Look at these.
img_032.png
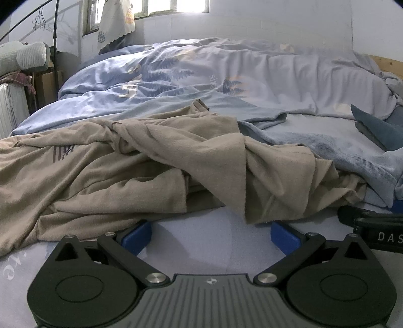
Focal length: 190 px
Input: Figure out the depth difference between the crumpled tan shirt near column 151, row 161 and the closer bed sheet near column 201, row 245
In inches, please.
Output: ~1.6 inches
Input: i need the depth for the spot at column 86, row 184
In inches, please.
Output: ~6.0 inches
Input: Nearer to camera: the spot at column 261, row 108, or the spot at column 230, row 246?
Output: the spot at column 230, row 246
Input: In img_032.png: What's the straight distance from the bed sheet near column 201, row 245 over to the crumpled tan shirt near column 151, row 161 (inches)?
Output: ~3.6 inches
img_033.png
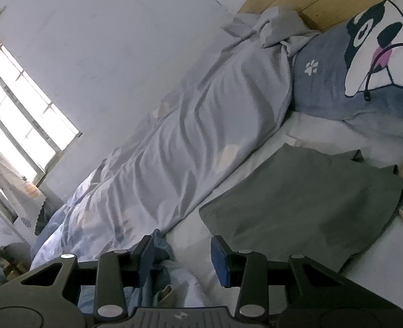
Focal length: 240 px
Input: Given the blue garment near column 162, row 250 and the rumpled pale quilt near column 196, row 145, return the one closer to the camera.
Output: the blue garment
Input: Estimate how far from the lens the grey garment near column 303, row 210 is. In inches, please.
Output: ~11.8 inches
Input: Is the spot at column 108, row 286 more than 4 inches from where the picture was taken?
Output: nope
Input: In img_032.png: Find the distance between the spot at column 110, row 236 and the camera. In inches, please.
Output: ~3.7 inches
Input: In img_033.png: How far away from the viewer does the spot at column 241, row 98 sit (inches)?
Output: ~28.4 inches
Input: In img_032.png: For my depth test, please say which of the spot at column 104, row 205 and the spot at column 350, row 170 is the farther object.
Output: the spot at column 350, row 170
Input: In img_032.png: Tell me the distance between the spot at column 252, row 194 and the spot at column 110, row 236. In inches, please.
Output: ~3.9 inches
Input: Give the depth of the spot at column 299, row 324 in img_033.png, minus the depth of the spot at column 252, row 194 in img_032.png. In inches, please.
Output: -3.4 inches
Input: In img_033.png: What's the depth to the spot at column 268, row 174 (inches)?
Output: ~17.6 inches
